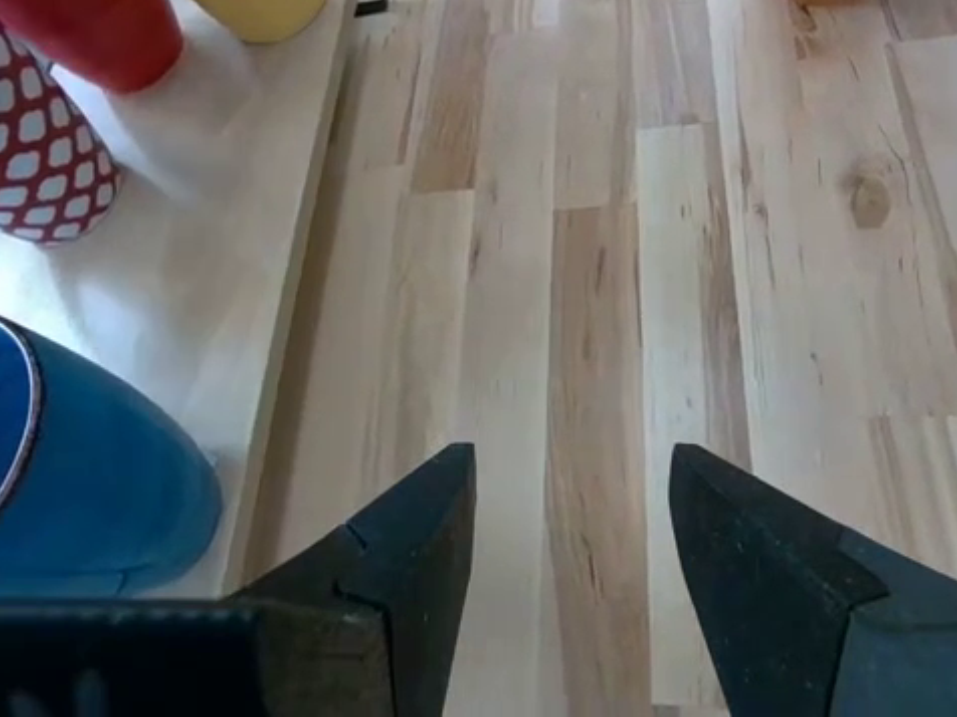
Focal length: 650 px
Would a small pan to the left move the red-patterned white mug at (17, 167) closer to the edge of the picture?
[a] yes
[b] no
b
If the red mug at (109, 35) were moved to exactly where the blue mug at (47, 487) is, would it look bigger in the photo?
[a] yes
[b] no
a
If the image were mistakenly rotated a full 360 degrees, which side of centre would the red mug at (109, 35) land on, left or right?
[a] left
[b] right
a
